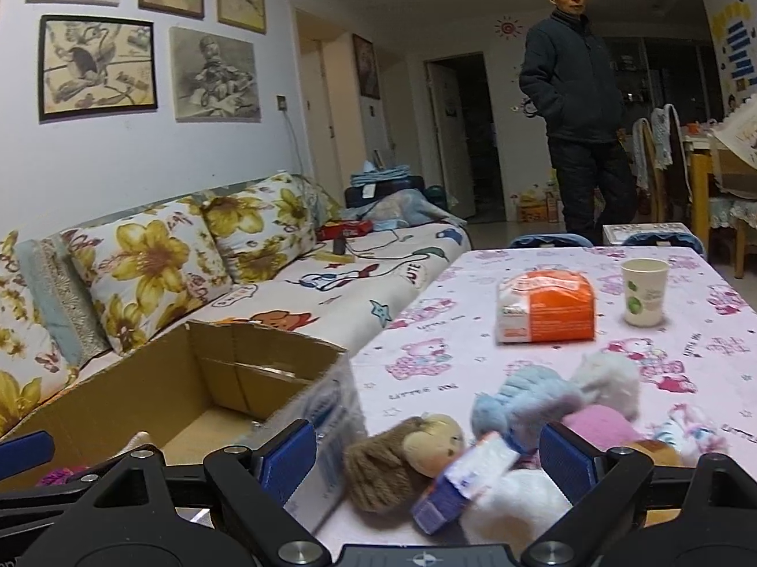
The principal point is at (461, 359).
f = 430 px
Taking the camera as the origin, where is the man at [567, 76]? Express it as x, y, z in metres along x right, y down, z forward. (0.515, -0.921, 1.358)
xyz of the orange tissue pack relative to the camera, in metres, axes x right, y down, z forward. (0.126, -0.020, 0.476)
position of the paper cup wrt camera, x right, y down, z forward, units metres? (0.256, -0.058, 0.466)
